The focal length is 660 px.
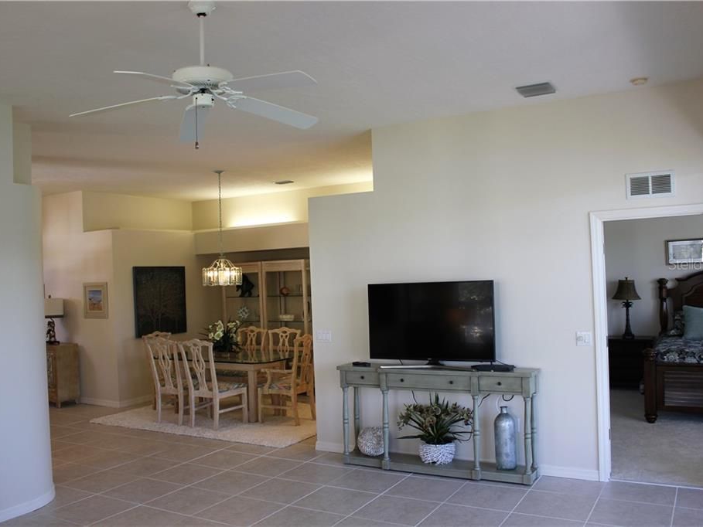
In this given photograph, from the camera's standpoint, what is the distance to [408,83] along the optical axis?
454cm

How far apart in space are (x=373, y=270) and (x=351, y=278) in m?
0.23

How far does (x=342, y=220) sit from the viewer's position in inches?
239

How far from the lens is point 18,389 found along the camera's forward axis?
4720 mm

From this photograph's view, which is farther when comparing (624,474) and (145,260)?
(145,260)

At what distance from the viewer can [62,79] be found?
13.6ft

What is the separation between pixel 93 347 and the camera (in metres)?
8.83

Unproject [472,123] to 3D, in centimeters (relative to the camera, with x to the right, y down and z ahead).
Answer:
(100, -116, 547)

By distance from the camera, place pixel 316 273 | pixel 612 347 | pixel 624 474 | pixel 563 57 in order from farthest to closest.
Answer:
pixel 612 347 → pixel 316 273 → pixel 624 474 → pixel 563 57

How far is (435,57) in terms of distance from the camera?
13.2 ft

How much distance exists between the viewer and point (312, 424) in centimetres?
728

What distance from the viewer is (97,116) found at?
503 centimetres

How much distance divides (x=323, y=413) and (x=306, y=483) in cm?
100

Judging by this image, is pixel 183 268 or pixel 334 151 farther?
pixel 183 268

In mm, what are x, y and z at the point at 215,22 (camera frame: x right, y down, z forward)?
(-691, -1222, 3343)

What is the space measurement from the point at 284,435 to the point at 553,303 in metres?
3.10

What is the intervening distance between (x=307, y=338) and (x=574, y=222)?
11.7ft

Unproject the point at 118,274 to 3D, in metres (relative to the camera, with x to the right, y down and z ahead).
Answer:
(-3.07, 0.15, 8.67)

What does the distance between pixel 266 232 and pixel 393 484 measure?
499cm

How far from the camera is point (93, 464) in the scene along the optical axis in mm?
5948

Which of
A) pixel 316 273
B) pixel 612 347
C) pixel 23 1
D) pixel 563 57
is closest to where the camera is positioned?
pixel 23 1

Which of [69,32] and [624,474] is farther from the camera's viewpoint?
[624,474]

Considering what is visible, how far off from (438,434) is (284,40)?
10.9ft
